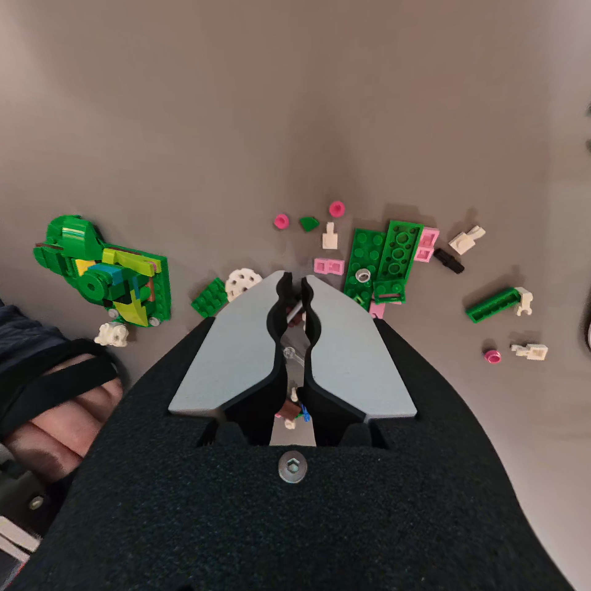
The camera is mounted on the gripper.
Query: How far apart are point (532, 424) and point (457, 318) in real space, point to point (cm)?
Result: approx. 9.3cm
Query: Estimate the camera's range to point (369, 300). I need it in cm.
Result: approx. 14.6cm
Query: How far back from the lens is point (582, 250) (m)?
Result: approx. 0.114m
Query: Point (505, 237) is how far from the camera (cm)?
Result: approx. 11.9cm
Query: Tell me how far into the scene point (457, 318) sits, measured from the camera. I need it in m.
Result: approx. 0.141m
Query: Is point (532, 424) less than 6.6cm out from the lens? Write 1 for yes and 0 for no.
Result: 0
